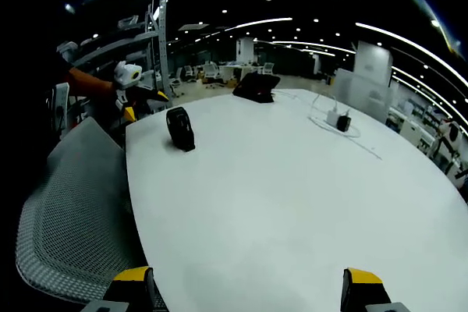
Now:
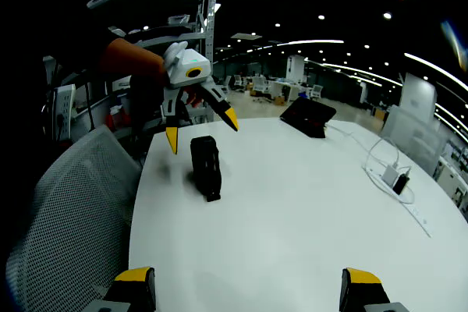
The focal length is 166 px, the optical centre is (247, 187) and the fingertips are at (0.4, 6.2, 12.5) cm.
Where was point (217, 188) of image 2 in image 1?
[191, 142]
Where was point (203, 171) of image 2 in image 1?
[178, 131]
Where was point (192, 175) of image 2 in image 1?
[169, 139]
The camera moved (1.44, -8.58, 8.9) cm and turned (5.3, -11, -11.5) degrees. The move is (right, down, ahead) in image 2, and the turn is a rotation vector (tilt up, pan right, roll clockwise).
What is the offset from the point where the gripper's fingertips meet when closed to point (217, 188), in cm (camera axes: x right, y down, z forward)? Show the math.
Match in image 1: (191, 142)
Lens distortion: too large to triangulate
Depth by eye: about 27.7 cm
Right of the camera: about -5.2 cm
Down from the camera: about 0.1 cm
Offset = (right, down, depth) - fingertips = (-5.2, 0.1, 27.7) - (0.4, 6.2, 12.5) = (-5.6, -6.1, 15.2) cm
Between the fingers? no
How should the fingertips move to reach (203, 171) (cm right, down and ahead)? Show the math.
Match in image 1: (178, 131)
Lens distortion: too large to triangulate
Depth by eye: about 26.9 cm
Right of the camera: about -7.5 cm
Down from the camera: about -2.7 cm
Offset = (right, down, depth) - fingertips = (-7.5, -2.7, 26.9) - (0.4, 6.2, 12.5) = (-7.9, -8.9, 14.4) cm
Between the fingers? no
